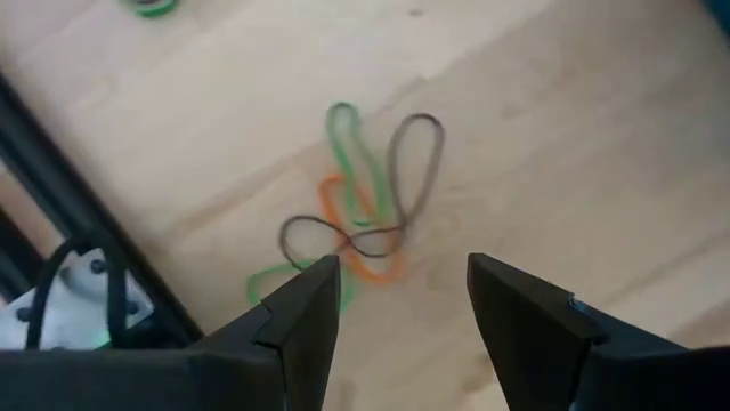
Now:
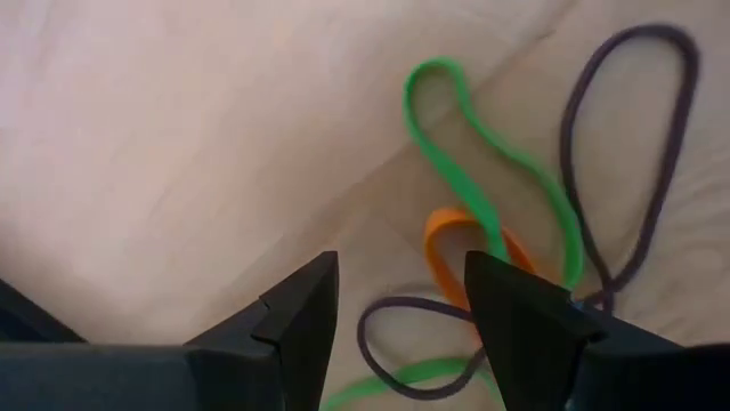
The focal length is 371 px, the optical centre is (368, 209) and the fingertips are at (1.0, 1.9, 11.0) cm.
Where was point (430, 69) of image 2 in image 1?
[343, 105]
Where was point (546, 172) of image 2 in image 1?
[382, 166]
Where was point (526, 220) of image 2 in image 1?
[370, 186]
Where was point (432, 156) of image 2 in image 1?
[335, 147]
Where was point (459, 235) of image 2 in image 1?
[341, 187]
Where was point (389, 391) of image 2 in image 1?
[292, 273]
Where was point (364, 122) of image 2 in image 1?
[306, 124]
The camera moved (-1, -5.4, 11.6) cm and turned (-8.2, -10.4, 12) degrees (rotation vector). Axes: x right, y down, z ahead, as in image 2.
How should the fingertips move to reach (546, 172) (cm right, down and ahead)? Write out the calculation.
In image 1: (382, 166)
Lens distortion: small
Without the rotation = (382, 166) rotated by (8.2, 10.4, -12) degrees = (436, 100)
Parallax in x = 436 - 546 = -110 px
Pixels from centre = 436 - 368 = 68 px
Depth = (focal length * move right - pixels from centre * move ahead) / parallax = (371 * (-1) - 68 * 11.6) / (-110) = (-371 - 788.8) / (-110) = -1159.8 / (-110) = 10.5 cm
Right of the camera = (x - centre x) * depth / focal length = (546 - 368) * 10.5 / 371 = 5.0 cm
Down from the camera = (y - centre y) * depth / focal length = (172 - 209) * 10.5 / 371 = -1.0 cm
From the fingertips = (right, down, depth) - fingertips = (5.0, -1.0, 10.5) - (1.0, 1.9, 11.0) = (4.0, -2.9, -0.5) cm
Between the fingers? no
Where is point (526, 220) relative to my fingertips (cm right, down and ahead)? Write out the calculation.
In image 1: (370, 186)
Lens distortion: small
Without the rotation = (370, 186) rotated by (8.2, 10.4, -12) degrees = (428, 124)
Parallax in x = 428 - 526 = -98 px
Pixels from centre = 428 - 368 = 60 px
Depth = (focal length * move right - pixels from centre * move ahead) / parallax = (371 * (-1) - 60 * 11.6) / (-98) = (-371 - 696) / (-98) = -1067 / (-98) = 10.9 cm
Right of the camera = (x - centre x) * depth / focal length = (526 - 368) * 10.9 / 371 = 4.6 cm
Down from the camera = (y - centre y) * depth / focal length = (220 - 209) * 10.9 / 371 = 0.3 cm
From the fingertips = (right, down, depth) - fingertips = (4.6, 0.3, 10.9) - (1.0, 1.9, 11.0) = (3.6, -1.6, -0.1) cm
Between the fingers? maybe
